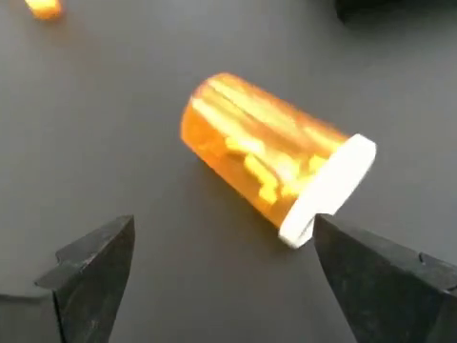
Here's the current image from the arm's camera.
Operator: So in this frame, is the white cap at <324, 195> off to the left or the right of the gripper?
Robot: right
Operator: How must the white cap at <324, 195> translate in the camera frame (left/right, up/down, forward/back) to arrive where the small bottle at <294, 165> is? In millimetres, please.
Robot: left by 11, up by 11, back by 1
